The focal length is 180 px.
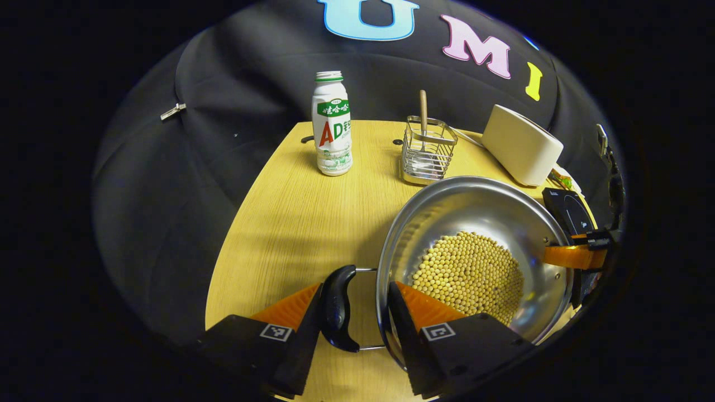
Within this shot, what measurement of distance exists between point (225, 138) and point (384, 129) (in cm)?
55.0

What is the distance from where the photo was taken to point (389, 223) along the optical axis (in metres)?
0.24

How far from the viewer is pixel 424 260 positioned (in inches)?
7.31

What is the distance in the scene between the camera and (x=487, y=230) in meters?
0.20

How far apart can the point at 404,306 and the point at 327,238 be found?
5.56 inches

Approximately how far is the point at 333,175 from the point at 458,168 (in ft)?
0.88

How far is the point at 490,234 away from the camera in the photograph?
20.2 cm

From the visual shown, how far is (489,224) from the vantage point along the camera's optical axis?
0.20m

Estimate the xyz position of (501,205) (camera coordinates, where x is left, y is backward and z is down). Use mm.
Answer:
(-207, -192, 2)

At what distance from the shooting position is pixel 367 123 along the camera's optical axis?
1.671 ft

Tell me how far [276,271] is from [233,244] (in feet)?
0.27

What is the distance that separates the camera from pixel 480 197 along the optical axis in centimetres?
19.7

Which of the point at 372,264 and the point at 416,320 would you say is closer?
the point at 416,320

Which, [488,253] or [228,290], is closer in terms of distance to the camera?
[228,290]

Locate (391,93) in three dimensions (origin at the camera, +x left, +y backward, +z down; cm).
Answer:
(-11.9, -48.4, -42.3)

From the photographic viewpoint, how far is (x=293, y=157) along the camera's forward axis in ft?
1.15

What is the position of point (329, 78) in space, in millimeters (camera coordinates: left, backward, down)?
(36, -185, -196)

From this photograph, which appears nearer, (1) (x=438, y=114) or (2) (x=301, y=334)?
(2) (x=301, y=334)

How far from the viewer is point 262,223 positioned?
227 millimetres

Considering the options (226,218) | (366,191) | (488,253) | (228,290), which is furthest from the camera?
(226,218)

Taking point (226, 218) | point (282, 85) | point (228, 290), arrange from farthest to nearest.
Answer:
1. point (226, 218)
2. point (282, 85)
3. point (228, 290)

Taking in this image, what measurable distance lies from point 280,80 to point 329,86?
14.70 inches

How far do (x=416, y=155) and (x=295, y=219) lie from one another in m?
0.21
